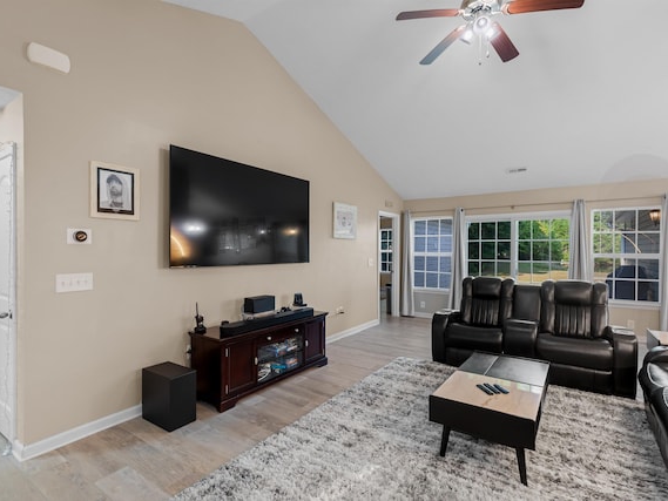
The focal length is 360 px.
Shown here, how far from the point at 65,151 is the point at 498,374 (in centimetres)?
354

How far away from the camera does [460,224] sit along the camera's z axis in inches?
262

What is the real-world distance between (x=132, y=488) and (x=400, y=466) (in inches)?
61.8

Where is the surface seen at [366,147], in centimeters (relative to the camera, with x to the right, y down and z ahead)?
(52, -163, 563)

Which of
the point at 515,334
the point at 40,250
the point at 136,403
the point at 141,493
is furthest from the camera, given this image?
the point at 515,334

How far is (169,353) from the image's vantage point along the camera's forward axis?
3096 millimetres

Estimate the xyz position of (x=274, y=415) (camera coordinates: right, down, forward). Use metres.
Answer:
(-0.49, 1.35, 2.90)

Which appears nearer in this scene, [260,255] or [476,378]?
[476,378]

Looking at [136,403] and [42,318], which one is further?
[136,403]

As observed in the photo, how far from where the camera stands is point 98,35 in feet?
8.52

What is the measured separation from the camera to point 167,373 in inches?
107

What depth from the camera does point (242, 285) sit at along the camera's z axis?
3.77 meters

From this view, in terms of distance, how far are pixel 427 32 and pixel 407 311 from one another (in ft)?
16.6

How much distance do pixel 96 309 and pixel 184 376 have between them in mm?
813

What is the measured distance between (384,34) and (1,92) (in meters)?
3.17

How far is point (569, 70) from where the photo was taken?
370 centimetres

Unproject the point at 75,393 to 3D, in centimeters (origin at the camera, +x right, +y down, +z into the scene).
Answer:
(-183, 102, 252)

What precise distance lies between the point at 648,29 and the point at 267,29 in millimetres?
3561

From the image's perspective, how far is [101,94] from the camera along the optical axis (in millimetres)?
2624

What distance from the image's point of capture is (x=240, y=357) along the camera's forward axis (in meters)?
3.11

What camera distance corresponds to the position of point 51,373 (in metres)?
2.41

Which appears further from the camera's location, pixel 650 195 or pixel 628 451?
pixel 650 195

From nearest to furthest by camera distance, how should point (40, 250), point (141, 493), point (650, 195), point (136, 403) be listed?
1. point (141, 493)
2. point (40, 250)
3. point (136, 403)
4. point (650, 195)
